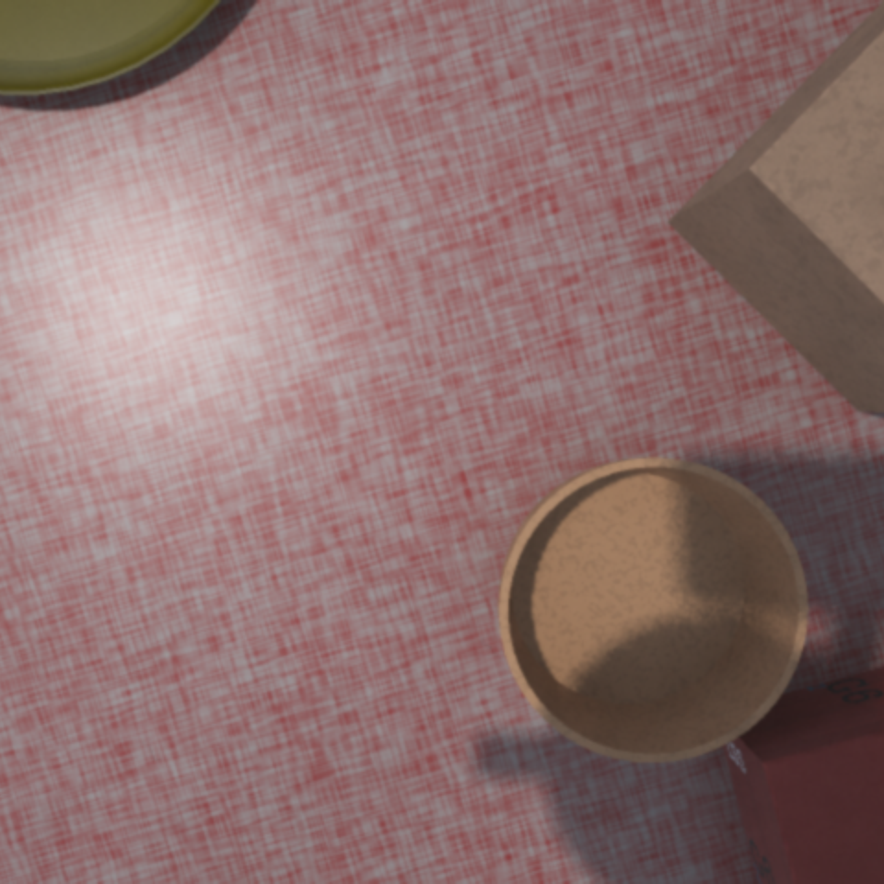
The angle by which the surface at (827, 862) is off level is 0°.
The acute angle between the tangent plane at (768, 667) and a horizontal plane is 84°.
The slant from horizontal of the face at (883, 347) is 90°.
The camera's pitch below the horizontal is 86°.
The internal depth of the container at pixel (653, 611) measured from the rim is 1.3 inches.
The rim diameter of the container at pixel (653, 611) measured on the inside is 3.3 inches.
